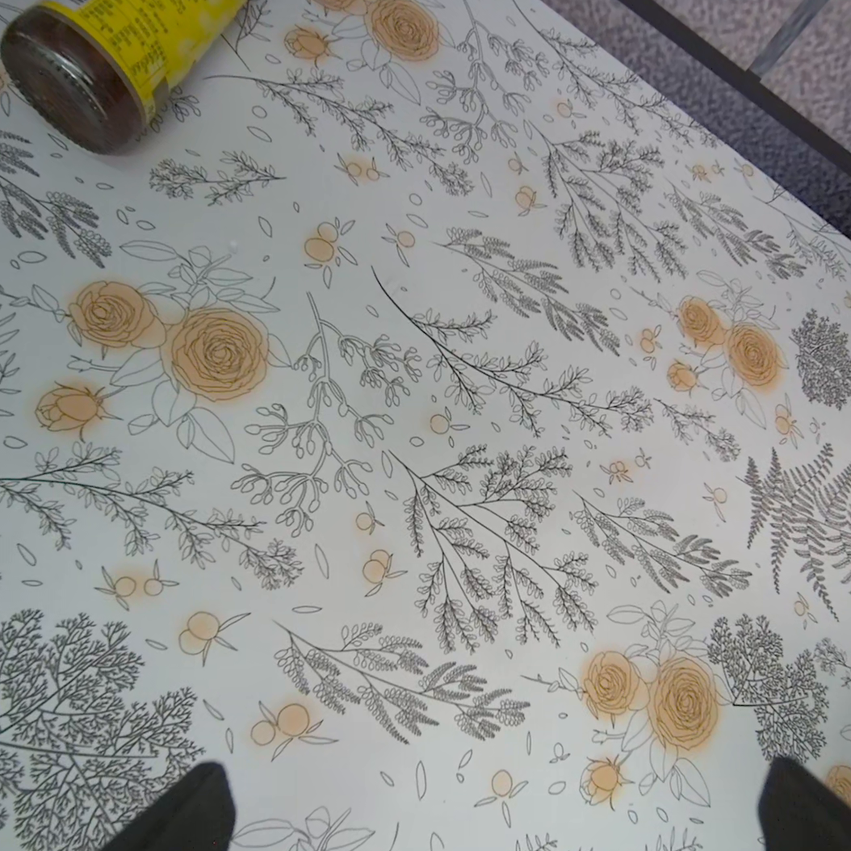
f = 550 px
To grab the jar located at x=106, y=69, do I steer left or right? Left.
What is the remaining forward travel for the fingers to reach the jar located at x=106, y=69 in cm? ~18 centimetres.
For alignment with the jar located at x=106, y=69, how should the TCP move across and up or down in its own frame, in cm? Left: 14 centimetres, up: 12 centimetres.
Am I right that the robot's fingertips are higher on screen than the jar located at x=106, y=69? No.
